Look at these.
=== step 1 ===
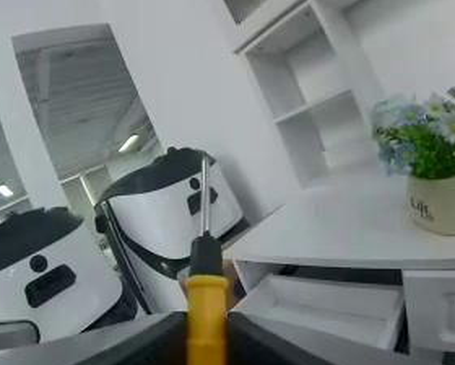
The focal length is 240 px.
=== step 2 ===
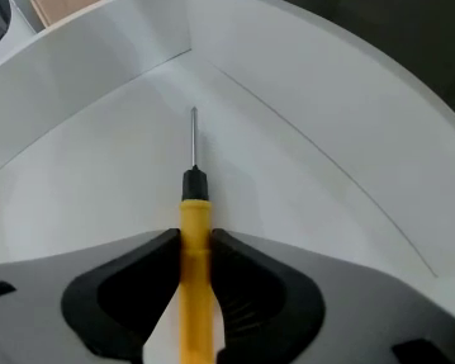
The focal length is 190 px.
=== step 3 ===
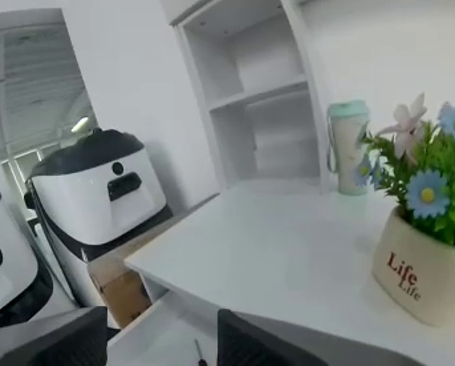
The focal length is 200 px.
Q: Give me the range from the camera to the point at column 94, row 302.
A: 624 mm
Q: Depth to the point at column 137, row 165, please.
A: 797 mm
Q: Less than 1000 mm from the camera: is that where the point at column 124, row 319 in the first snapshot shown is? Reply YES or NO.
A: YES
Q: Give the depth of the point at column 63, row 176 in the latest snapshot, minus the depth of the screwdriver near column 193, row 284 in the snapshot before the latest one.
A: 454 mm
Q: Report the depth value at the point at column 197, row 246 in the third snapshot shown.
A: 358 mm
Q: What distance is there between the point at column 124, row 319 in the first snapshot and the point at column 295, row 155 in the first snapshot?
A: 823 mm
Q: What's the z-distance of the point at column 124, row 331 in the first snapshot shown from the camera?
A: 77 mm
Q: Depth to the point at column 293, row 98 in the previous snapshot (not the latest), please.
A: 121 mm
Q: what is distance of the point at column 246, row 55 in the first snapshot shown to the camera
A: 742 mm
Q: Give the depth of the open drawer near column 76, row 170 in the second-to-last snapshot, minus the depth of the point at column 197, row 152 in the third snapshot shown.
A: -798 mm
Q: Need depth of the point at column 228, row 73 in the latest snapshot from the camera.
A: 653 mm
